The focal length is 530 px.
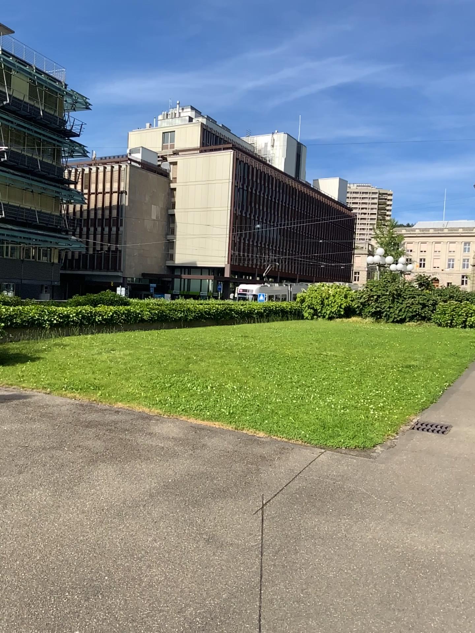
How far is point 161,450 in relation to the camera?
4773 millimetres

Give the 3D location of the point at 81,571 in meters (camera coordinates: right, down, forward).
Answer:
(-0.80, 1.35, 2.71)

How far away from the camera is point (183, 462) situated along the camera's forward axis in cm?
446

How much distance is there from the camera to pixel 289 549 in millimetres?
3049

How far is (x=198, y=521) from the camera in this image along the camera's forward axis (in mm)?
3326

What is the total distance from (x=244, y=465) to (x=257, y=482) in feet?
1.34

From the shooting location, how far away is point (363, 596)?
8.56 feet

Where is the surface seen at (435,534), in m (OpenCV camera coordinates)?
(1.24, 1.40, 3.28)

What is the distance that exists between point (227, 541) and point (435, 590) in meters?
1.14

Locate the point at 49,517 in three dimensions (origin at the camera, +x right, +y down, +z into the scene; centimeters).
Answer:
(-117, 129, 328)

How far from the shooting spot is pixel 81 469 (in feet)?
13.6

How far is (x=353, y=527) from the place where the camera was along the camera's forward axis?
11.0ft

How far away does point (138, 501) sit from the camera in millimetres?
3586

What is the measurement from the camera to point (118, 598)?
8.20ft
